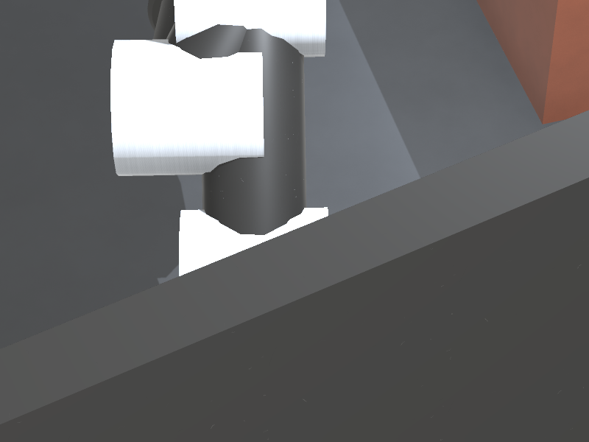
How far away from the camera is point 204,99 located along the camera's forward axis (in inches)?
38.71

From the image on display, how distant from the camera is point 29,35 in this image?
4.594 ft

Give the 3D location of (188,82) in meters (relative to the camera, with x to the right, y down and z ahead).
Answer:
(-0.055, -0.072, 0.986)

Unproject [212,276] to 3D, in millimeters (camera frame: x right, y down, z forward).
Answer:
(-20, 13, 453)

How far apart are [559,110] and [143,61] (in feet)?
1.41

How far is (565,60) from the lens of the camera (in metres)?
1.29

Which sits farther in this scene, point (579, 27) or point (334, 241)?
point (579, 27)

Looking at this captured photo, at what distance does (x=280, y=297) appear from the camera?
44.8 cm

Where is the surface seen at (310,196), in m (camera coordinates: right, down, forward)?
(0.011, -0.017, 1.288)

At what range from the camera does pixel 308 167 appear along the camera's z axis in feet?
4.29

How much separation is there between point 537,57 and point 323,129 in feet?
0.51

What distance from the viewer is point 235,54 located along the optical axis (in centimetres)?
99.5

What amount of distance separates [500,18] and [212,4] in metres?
0.44

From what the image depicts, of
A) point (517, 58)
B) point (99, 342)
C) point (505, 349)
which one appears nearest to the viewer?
point (99, 342)

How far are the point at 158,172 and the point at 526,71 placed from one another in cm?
41.7

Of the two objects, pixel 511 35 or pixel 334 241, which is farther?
pixel 511 35

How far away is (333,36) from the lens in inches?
55.04

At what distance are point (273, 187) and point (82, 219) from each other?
1.001ft

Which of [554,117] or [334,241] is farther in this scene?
[554,117]

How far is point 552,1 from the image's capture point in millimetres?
1261

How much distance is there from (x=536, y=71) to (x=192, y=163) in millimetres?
398

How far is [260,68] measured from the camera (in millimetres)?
988

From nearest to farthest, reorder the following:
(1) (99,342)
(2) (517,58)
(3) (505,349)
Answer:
(1) (99,342) → (3) (505,349) → (2) (517,58)
